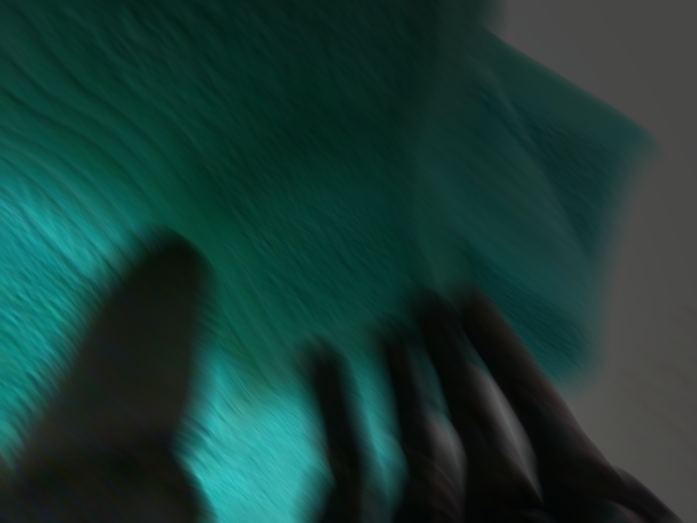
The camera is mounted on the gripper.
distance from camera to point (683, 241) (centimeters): 35.5
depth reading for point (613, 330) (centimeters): 39.7
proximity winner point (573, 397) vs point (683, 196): point (683, 196)
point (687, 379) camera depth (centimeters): 44.1
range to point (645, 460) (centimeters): 43.7
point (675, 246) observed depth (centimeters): 35.7
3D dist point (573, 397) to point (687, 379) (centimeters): 12.2
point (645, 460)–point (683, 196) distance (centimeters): 28.4
